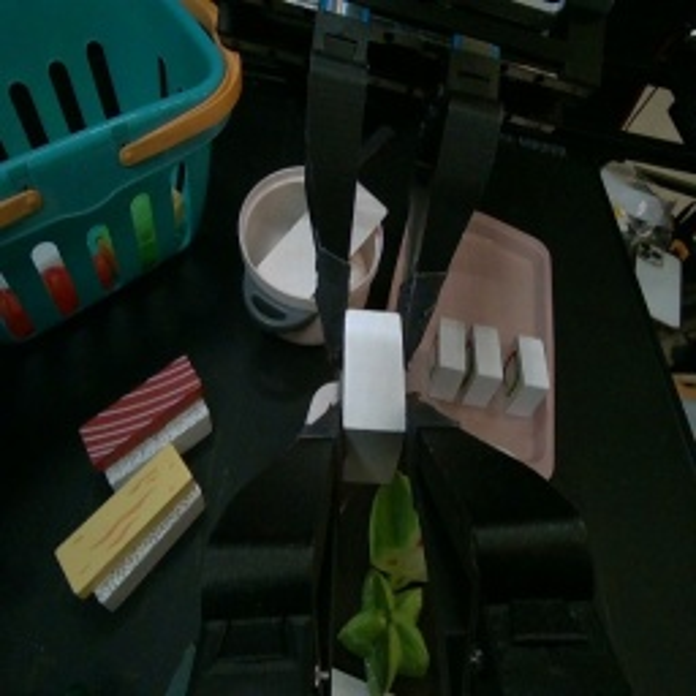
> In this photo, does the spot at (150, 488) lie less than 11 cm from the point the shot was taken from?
No.
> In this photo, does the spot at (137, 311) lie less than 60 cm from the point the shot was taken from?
Yes.
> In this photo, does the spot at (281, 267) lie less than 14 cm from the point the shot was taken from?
No.
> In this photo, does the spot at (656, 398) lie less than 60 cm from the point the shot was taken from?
Yes.
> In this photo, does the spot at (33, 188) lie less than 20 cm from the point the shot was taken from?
No.
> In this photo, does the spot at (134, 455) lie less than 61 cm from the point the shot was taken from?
Yes.
